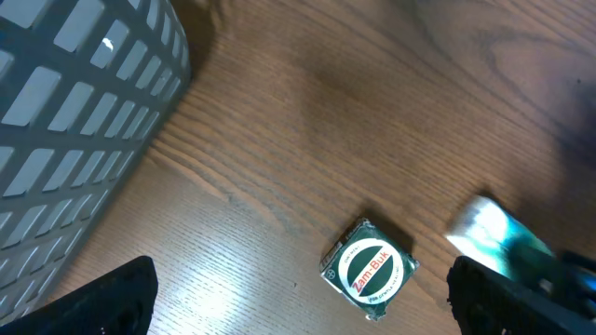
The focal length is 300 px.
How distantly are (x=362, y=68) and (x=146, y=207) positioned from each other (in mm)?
244

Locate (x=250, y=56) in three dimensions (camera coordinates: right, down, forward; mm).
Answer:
(-48, -107, 289)

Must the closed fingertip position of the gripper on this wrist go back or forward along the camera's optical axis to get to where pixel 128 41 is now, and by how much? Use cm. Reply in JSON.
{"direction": "forward", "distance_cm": 6.3}

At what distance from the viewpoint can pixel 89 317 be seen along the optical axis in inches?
2.77

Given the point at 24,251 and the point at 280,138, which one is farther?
the point at 280,138

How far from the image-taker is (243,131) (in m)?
0.287

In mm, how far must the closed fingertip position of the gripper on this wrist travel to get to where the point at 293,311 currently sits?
214

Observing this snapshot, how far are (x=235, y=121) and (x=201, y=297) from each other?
16.8 cm

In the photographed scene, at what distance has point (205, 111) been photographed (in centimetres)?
28.6

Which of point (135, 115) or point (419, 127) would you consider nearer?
point (135, 115)

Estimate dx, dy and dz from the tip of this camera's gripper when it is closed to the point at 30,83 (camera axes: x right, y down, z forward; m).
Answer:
(-0.104, -0.067, 0.021)

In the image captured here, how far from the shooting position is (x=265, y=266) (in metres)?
0.284

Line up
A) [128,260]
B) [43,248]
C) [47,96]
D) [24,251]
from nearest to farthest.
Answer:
[47,96] → [24,251] → [43,248] → [128,260]

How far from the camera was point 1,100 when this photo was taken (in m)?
0.109

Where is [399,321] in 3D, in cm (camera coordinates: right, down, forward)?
(9.4, 14.6, 28.6)

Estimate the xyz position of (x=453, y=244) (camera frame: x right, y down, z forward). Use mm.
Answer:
(145, 72, 286)

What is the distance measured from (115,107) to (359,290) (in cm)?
23.0

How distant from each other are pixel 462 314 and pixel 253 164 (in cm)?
22.4

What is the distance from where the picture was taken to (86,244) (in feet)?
0.919

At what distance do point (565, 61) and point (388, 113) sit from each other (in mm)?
184

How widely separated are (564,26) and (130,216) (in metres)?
0.459

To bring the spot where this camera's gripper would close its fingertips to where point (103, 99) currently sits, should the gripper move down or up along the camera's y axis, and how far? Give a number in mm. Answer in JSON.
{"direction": "up", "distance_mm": 73}

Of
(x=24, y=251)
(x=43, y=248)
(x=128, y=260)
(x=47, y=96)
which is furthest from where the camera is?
(x=128, y=260)

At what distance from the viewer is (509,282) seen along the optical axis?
0.075 metres

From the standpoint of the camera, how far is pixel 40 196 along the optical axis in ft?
0.544

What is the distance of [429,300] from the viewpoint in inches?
11.30

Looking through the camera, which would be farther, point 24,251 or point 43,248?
point 43,248
